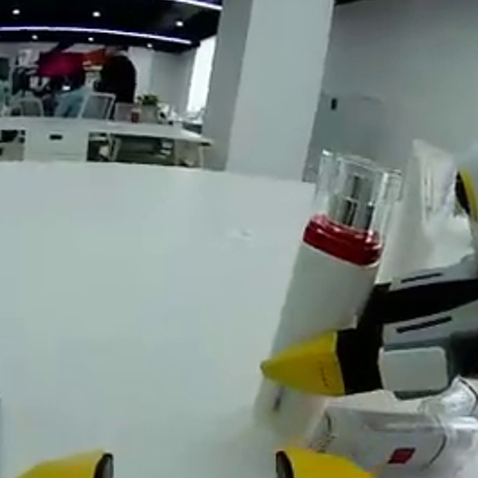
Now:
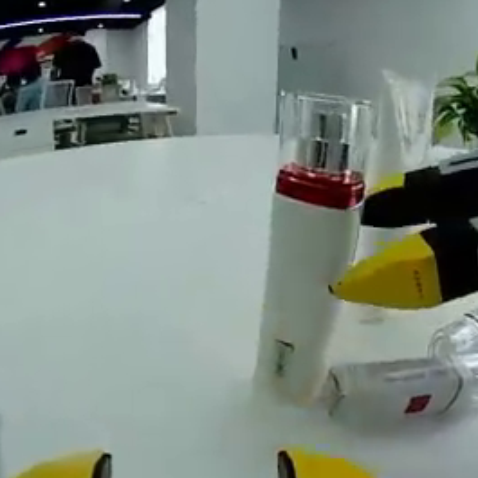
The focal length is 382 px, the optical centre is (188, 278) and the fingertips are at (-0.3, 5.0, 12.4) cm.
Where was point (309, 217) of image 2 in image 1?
[330, 268]
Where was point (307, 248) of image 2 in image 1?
[323, 296]
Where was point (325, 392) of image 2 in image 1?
[318, 431]
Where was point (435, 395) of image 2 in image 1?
[419, 450]
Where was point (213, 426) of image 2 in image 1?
[210, 447]
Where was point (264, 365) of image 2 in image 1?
[264, 398]
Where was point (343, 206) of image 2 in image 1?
[362, 263]
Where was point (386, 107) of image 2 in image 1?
[413, 177]
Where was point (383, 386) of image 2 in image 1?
[371, 434]
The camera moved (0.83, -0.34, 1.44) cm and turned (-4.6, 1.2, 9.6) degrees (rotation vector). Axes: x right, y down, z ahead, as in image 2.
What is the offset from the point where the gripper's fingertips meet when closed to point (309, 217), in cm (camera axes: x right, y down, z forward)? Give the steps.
In image 1: (330, 268)
Lens distortion: small
Corrected for the turn = (330, 268) rotated by (4.6, -1.2, -9.6) degrees = (316, 215)
Disparity in x = 316 − 309 = 7 px, too small to triangulate
Depth ≈ 16.1 cm
Right of the camera ≈ 5.3 cm
Down from the camera ≈ -2.7 cm
Offset = (right, down, depth) − fingertips = (5.3, -2.7, 16.1) − (-0.3, 5.0, 12.4) = (5.6, -7.7, 3.7) cm
Between the fingers? no
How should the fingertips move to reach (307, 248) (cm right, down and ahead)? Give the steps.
In image 1: (323, 296)
Lens distortion: small
Corrected for the turn = (323, 296) rotated by (4.6, -1.2, -9.6) degrees = (313, 243)
Disparity in x = 313 − 307 = 6 px, too small to triangulate
Depth ≈ 16.7 cm
Right of the camera ≈ 5.4 cm
Down from the camera ≈ -1.4 cm
Offset = (right, down, depth) − fingertips = (5.4, -1.4, 16.7) − (-0.3, 5.0, 12.4) = (5.7, -6.4, 4.3) cm
Between the fingers? no
